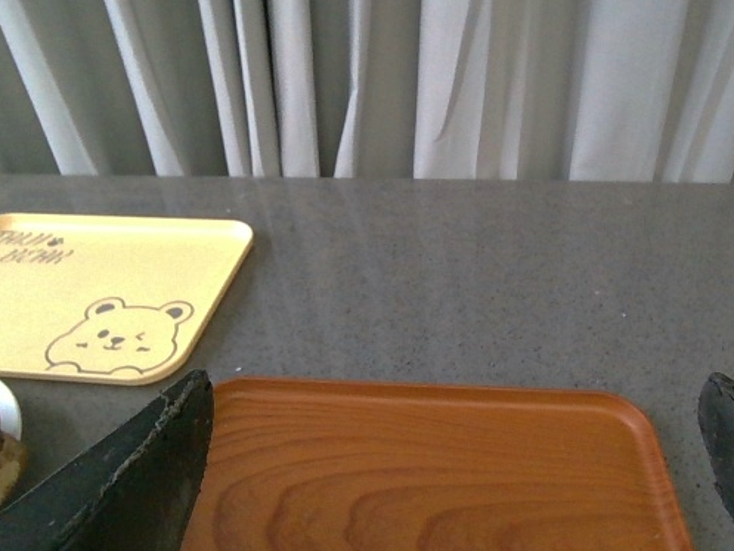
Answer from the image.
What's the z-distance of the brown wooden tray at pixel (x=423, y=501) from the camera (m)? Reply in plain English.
The camera is 0.347 meters from the brown wooden tray at pixel (x=423, y=501).
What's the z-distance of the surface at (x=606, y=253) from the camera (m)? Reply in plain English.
The camera is 0.547 meters from the surface at (x=606, y=253).
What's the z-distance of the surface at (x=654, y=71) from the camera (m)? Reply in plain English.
The camera is 0.564 meters from the surface at (x=654, y=71).
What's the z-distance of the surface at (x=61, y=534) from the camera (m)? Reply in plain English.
The camera is 0.066 meters from the surface at (x=61, y=534).
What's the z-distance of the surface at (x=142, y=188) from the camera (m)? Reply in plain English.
The camera is 0.715 meters from the surface at (x=142, y=188).
